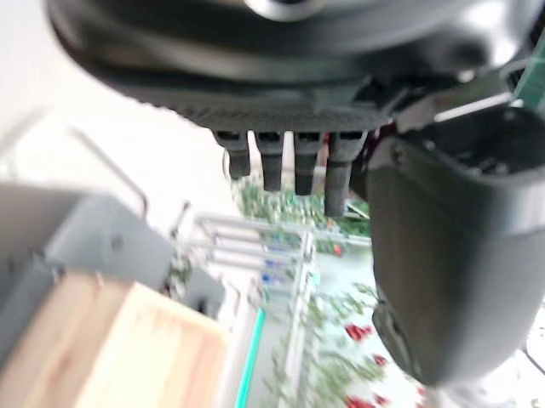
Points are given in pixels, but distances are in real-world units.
The direct distance between point (484,351) and point (397,210) works out to 43 millimeters.
Measured from the camera, point (448,64) is 46 millimeters away.
The camera's distance to point (25,354) is greater than its distance to point (484,351) by 268 millimeters.
Comparing how far point (397,210) and point (40,273) are from the camera, the nearer is point (397,210).
